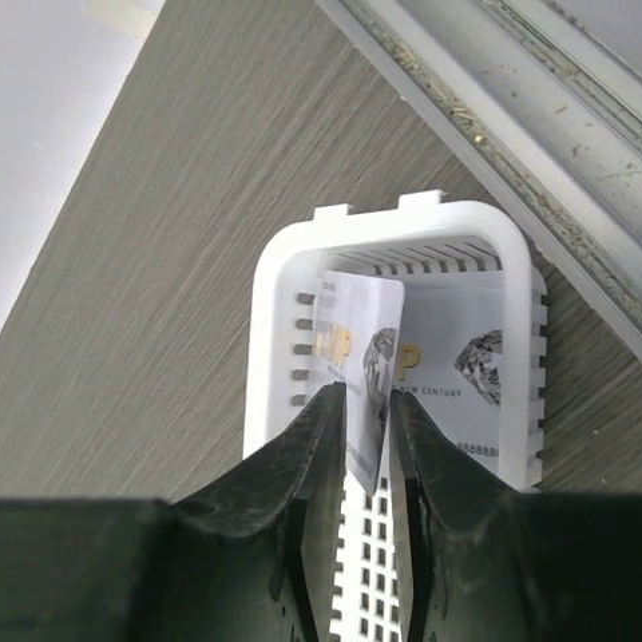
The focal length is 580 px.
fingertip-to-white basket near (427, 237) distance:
5.1 cm.
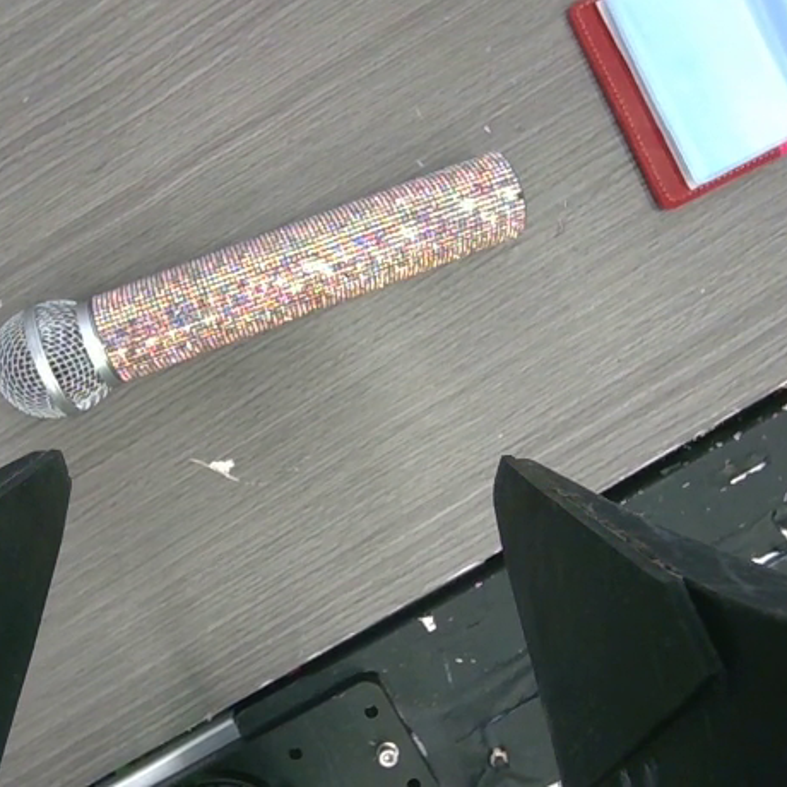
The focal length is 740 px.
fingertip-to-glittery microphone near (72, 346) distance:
17.2 cm.
